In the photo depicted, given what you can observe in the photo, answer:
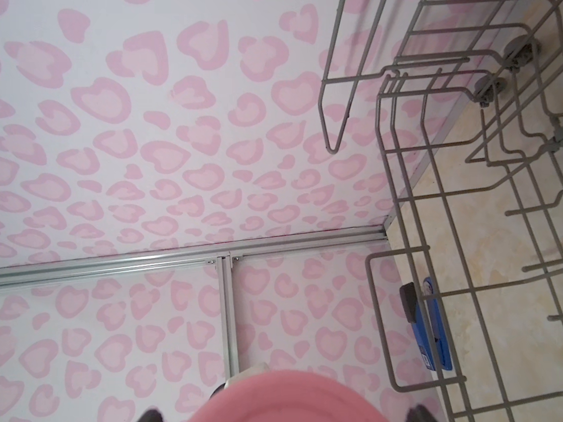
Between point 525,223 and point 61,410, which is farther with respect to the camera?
point 61,410

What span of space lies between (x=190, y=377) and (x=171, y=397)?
0.166ft

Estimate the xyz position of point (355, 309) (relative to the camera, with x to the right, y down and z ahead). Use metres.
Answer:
(0.173, 0.220, 0.779)

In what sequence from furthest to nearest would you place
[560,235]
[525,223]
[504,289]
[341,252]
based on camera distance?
[341,252]
[504,289]
[525,223]
[560,235]

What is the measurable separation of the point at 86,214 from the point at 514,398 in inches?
29.63

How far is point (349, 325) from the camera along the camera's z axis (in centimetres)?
76.2

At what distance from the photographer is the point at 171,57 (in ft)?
1.410

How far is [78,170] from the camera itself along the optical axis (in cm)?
55.9

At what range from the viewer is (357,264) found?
835 millimetres

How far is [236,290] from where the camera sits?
0.782 metres

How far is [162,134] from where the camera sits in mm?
526

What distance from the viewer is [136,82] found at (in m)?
0.452

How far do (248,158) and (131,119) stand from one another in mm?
189

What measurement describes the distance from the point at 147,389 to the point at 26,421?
22.8cm

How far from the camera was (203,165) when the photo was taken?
0.591 metres

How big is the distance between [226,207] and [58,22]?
38.7cm

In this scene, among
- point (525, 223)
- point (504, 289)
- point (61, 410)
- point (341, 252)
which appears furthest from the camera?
point (341, 252)

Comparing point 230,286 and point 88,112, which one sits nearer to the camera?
point 88,112

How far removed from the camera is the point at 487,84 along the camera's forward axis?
407 millimetres

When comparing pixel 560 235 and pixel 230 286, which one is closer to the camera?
pixel 560 235

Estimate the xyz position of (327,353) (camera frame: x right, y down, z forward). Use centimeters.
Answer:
(10.2, 29.7, 72.8)

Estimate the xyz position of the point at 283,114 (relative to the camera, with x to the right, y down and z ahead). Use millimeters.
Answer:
(2, -135, 525)

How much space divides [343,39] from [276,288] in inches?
20.52
